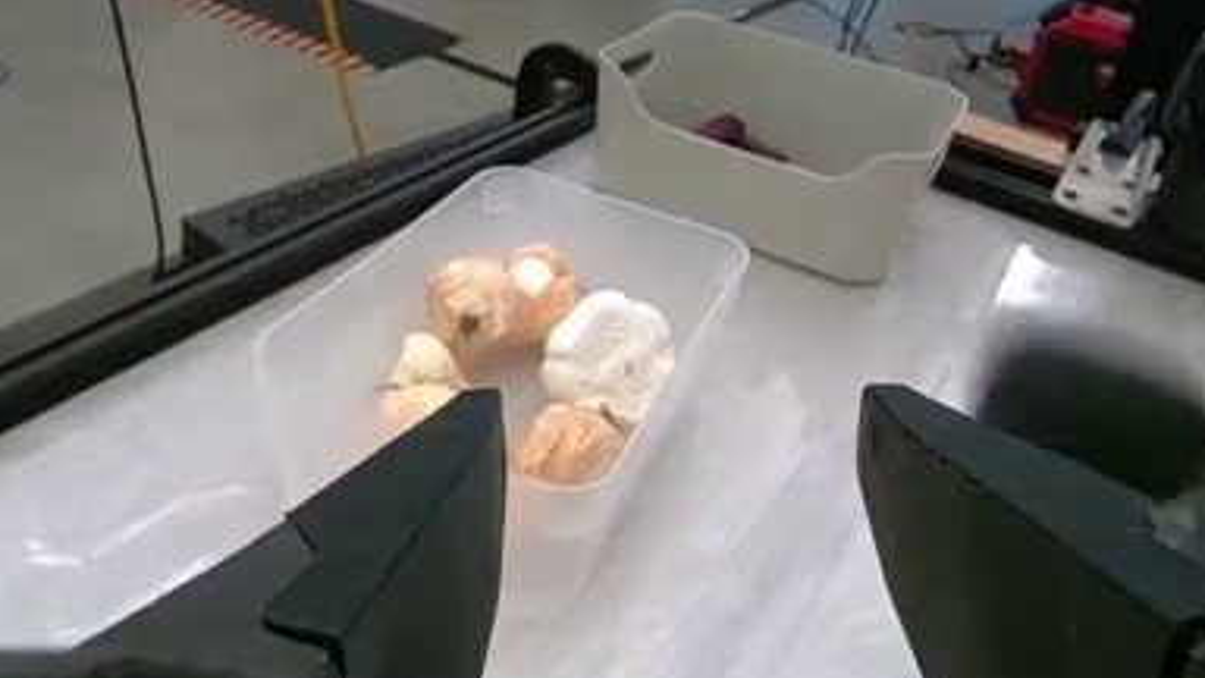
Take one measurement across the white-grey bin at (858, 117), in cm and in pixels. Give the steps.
Actual size ≈ 18.1 cm
Edge pixels: (601, 96), (924, 190)
Apparent size = sqrt((924 - 601)^2 + (190 - 96)^2) = 336 px
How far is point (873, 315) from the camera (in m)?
0.53
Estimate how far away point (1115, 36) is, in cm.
299.4
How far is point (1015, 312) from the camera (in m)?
0.55
